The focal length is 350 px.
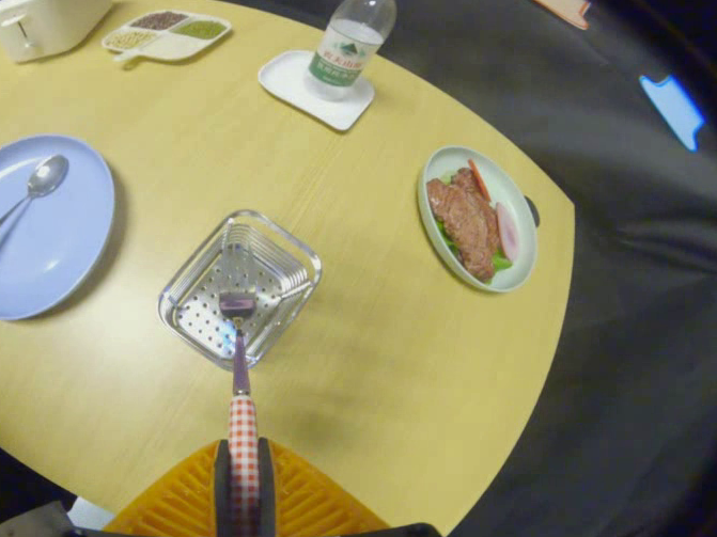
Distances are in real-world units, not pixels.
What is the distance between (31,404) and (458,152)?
22.72 inches

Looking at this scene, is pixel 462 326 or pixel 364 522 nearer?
pixel 364 522

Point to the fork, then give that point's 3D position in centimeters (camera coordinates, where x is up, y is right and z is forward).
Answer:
(242, 412), at (-7.1, -4.7, 13.2)

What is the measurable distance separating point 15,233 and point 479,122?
654 millimetres

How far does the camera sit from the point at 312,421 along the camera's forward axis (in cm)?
30.0

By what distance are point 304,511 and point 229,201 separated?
1.009 ft

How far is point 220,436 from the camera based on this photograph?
0.262 m

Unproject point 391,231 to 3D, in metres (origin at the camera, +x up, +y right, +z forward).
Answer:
(0.046, 0.037, 0.379)

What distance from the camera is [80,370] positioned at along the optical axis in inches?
8.80

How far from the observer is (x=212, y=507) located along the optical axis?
73 millimetres

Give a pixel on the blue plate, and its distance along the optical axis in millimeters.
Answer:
(59, 252), 233 millimeters

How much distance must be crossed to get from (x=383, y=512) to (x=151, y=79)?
64.9 centimetres

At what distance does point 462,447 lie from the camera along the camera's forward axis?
0.361 meters

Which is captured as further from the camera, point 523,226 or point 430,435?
point 523,226

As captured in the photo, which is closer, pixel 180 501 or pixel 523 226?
pixel 180 501

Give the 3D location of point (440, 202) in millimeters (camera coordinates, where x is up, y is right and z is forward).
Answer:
(84, 95, 380)

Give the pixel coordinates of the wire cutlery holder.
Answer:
[281,316]

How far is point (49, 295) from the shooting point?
0.213 meters

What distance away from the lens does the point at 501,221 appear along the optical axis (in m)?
0.406

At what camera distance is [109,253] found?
26.1 centimetres
